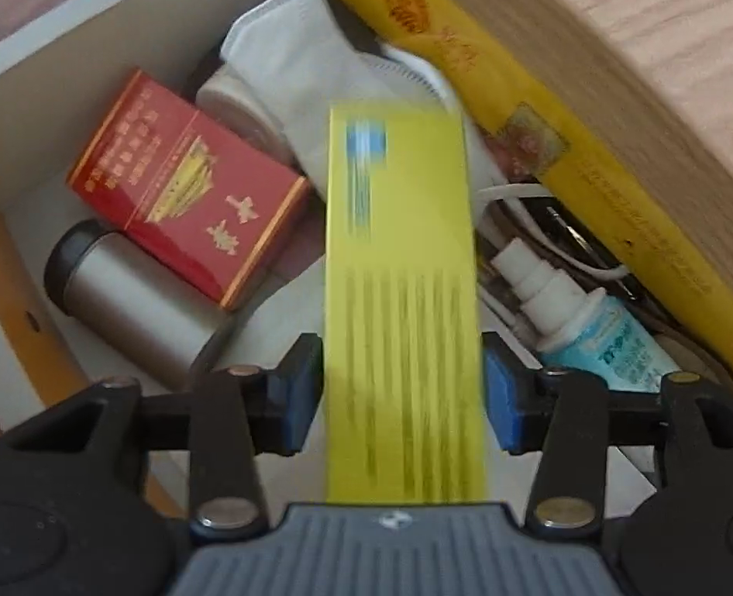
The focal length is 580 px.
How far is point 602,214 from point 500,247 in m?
0.042

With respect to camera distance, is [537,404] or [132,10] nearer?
[537,404]

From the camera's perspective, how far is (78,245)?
0.618 ft

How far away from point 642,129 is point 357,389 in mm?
87

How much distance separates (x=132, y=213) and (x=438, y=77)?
12.3 cm

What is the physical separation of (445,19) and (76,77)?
0.453 feet

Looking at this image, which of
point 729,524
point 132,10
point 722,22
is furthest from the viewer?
point 132,10

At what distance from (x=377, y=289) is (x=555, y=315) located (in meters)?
0.101

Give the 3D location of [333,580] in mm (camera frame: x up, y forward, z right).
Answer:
(-29, 53, -4)

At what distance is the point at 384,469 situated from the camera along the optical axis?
11.6 centimetres

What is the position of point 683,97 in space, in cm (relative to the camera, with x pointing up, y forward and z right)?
(4.2, 10.6, 6.9)

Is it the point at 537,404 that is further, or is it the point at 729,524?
the point at 537,404

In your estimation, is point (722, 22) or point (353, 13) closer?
point (722, 22)

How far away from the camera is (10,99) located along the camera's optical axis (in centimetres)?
16.5

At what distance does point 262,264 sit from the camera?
20.4cm

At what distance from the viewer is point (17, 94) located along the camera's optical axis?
0.544ft

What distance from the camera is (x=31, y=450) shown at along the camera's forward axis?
0.074 metres

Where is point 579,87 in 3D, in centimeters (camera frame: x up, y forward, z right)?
(5.0, 12.6, 5.2)

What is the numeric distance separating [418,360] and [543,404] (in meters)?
0.035

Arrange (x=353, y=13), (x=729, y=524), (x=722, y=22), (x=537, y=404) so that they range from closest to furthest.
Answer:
(x=729, y=524) → (x=537, y=404) → (x=722, y=22) → (x=353, y=13)

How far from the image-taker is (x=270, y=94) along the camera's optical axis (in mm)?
190

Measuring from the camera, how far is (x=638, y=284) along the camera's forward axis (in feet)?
0.690

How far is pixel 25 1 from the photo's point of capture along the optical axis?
235mm
